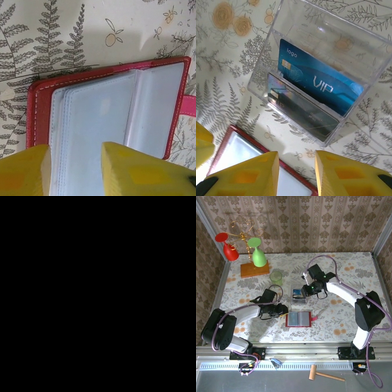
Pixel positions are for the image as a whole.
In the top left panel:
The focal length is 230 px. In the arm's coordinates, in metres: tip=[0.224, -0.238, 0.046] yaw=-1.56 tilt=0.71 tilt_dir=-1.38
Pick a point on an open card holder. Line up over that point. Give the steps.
Open card holder: at (116, 106)
Going straight down, the gripper lands at: (43, 129)
Offset right in the image ≈ 0.051 m
Offset up in the image ≈ -0.004 m
Image right, in the arm's axes = (cos(yaw), sin(yaw)) = (cos(-1.56), sin(-1.56)) = (0.011, -1.000)
Image up, in the arm's axes = (-sin(yaw), cos(yaw)) = (1.000, 0.011)
Move = offset right · image right + offset up · image up = 0.051 · (0.011, -1.000) + (-0.004) · (1.000, 0.011) = (-0.003, -0.051) m
Target = tip + move = (0.224, -0.238) + (-0.003, -0.051) = (0.221, -0.289) m
Distance to move = √((-0.003)² + (-0.051)²) = 0.051 m
Lined up before moving (within 0.02 m)? 0.051 ≥ 0.02, so no
